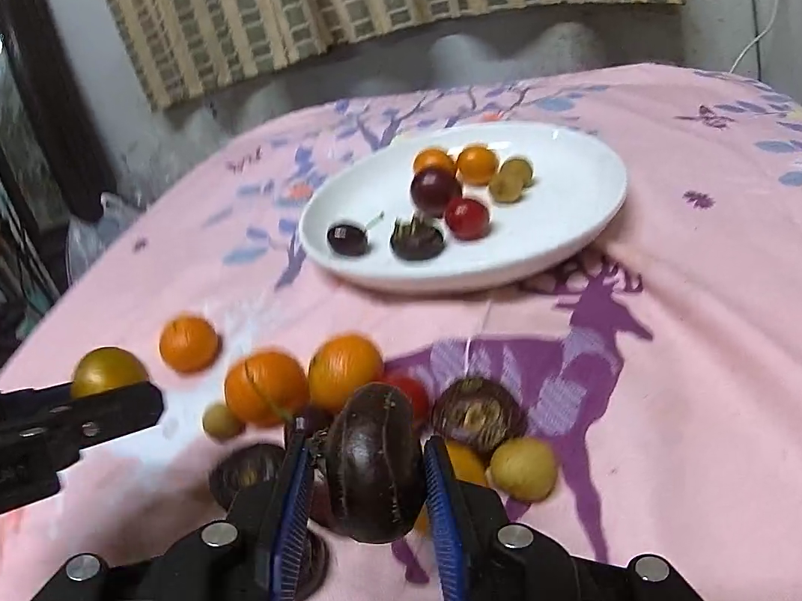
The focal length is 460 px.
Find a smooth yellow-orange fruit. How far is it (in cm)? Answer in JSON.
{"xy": [347, 361], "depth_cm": 22.2}
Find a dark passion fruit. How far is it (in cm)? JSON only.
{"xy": [372, 445], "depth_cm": 10.8}
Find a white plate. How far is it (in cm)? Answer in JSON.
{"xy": [580, 185], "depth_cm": 32.2}
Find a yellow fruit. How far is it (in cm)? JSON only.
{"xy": [522, 465], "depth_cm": 16.8}
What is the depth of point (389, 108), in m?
0.608
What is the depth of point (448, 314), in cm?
26.2
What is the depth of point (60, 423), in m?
0.122
